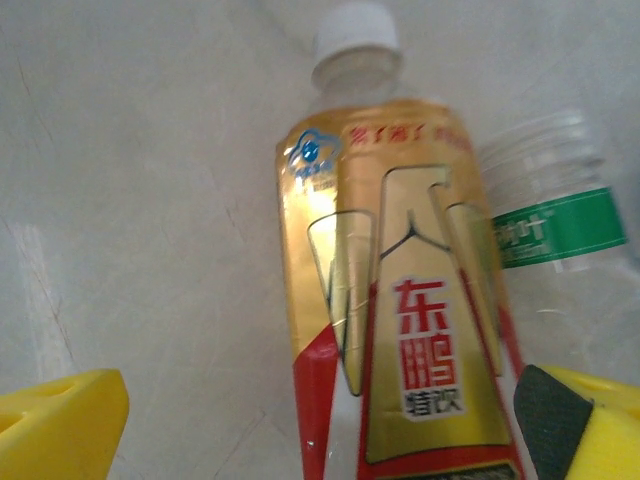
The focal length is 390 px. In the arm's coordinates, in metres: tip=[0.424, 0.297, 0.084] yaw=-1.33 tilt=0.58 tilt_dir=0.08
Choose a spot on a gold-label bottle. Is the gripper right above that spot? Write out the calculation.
Gold-label bottle: at (400, 330)
Where the gripper would land: (318, 382)
Error right in the picture ≈ 0.020 m
Error up in the picture ≈ 0.014 m
Picture right, in the arm's axes = (cos(yaw), sin(yaw)) = (cos(-1.33), sin(-1.33)) = (0.238, -0.971)
Picture up, in the arm's axes = (-sin(yaw), cos(yaw)) = (0.971, 0.238)
Move = error right * picture right + error up * picture up = 0.020 * (0.238, -0.971) + 0.014 * (0.971, 0.238) = (0.018, -0.016) m
New position = tip + move = (0.424, 0.297) + (0.018, -0.016) = (0.442, 0.281) m
Length of the move = sqrt(0.018^2 + (-0.016)^2) = 0.024 m
Lined up (within 0.02 m)? 0.024 >= 0.02, so no
